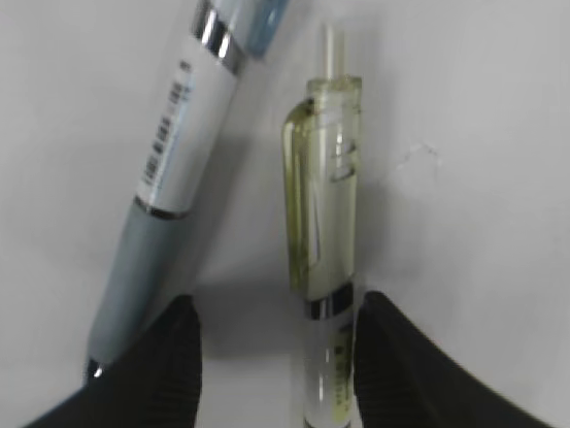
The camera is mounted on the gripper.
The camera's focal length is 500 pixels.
How far away does the surface at (508, 333) sit from the point where this was shot?
A) 5 inches B) 8 inches
=> A)
Camera distance of the surface at (489, 283)?
A) 10 inches B) 7 inches C) 5 inches D) 3 inches
=> C)
distance from camera to the surface at (76, 339)?
A) 9 inches B) 5 inches C) 2 inches D) 3 inches
=> B)
Judging by depth only, is the surface at (296, 384) nearer to the viewer than the surface at (278, 56)?
A) Yes B) No
=> B)
Checking: how far is the surface at (23, 381) from my camera right now? Roughly is fine.
=> 5 inches.
Tell me the distance from the viewpoint to the surface at (367, 48). Roughly is fine.
=> 4 inches.
